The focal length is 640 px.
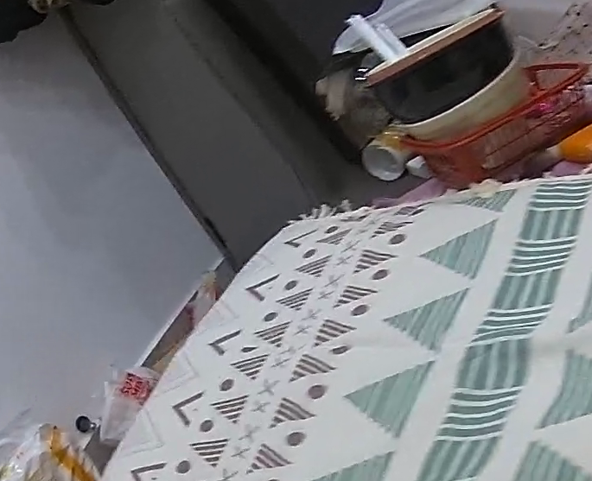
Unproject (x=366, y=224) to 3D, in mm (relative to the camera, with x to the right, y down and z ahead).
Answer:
(79, -18, 724)

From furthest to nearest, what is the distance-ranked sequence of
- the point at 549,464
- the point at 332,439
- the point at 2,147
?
the point at 2,147, the point at 332,439, the point at 549,464

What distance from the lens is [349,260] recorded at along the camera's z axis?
0.68m

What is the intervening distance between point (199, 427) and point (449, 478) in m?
0.30

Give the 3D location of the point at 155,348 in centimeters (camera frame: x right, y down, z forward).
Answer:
(-39.0, 27.8, 172.1)

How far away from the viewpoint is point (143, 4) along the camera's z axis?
1.44 metres

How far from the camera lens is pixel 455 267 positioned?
1.861 ft

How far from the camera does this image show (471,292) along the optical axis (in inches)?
20.81

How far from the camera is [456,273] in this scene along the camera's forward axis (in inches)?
22.03

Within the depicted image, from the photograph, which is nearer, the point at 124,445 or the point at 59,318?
the point at 124,445

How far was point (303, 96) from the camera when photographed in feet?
2.91

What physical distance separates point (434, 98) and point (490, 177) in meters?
0.10

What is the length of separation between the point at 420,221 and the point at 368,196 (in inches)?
9.48

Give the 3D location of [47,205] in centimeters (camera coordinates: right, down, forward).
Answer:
(-64.2, -11.0, 157.3)

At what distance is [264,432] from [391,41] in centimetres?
46.6

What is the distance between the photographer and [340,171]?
90.7 centimetres

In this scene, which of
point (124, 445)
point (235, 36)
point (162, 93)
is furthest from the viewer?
point (162, 93)

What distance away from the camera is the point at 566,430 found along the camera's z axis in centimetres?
35.5

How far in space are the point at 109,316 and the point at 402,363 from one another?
1.29 meters

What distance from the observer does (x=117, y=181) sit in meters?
1.73

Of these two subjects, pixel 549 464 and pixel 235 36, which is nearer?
pixel 549 464

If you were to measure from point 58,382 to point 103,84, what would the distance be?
2.593 feet

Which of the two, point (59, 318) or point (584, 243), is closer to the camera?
point (584, 243)
